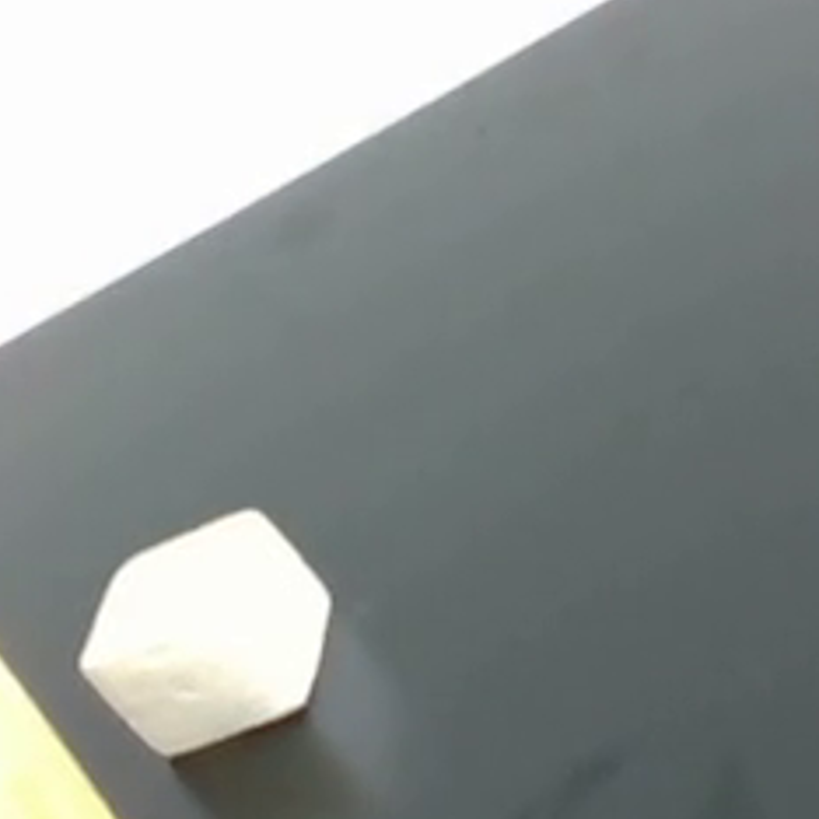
teleop here, will the white block fit between the pads at 1.7 centimetres open? (Y/N)
N.

Checking: how far is the white block from my camera right now? Roughly is fine. Write numbers in words.
Thirty-three centimetres.

